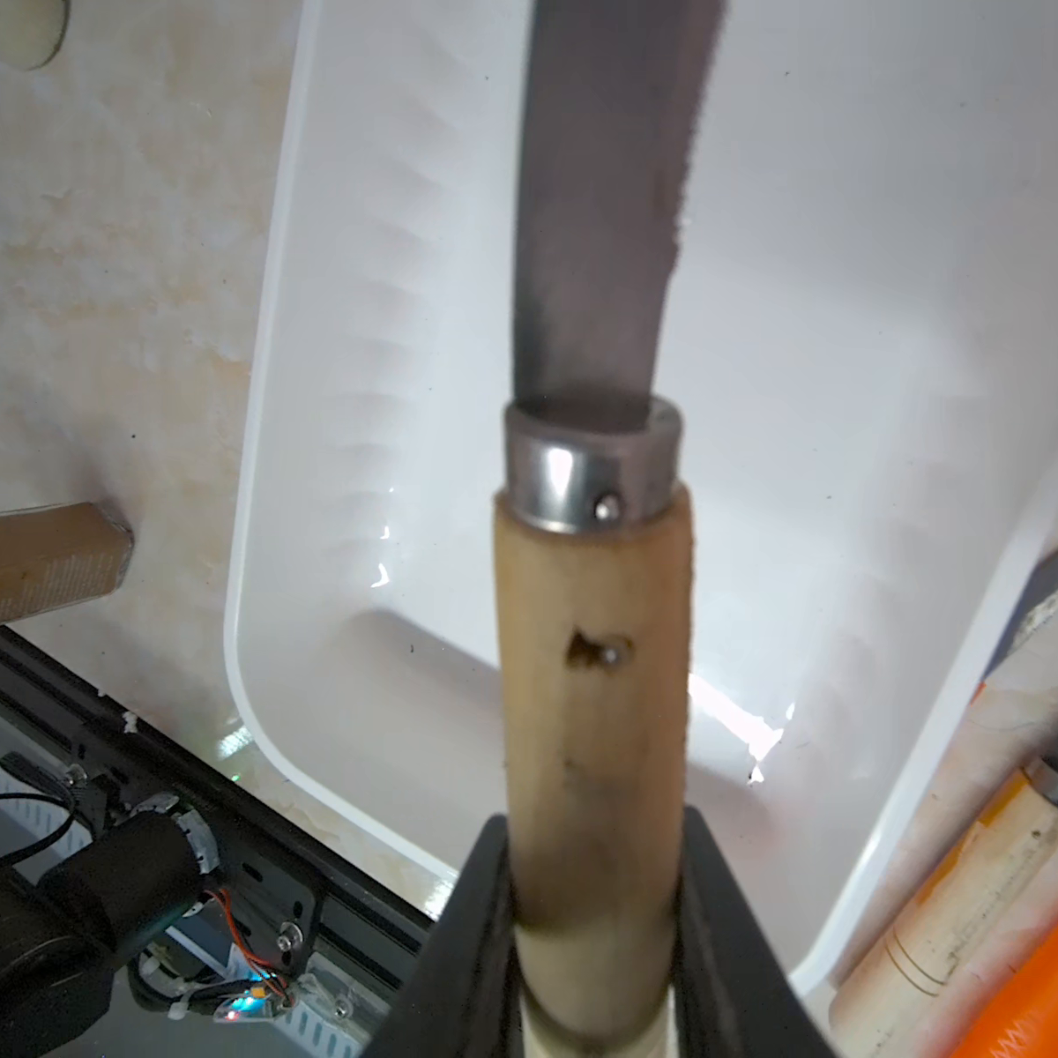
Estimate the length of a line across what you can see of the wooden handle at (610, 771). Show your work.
True span ≈ 2.0 cm
Edges: (506, 776), (684, 768)
Span in pixels = sqrt((684 - 506)^2 + (776 - 768)^2) = 178 px
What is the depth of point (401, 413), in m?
0.274
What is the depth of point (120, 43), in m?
0.306
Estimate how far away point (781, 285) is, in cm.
22.1
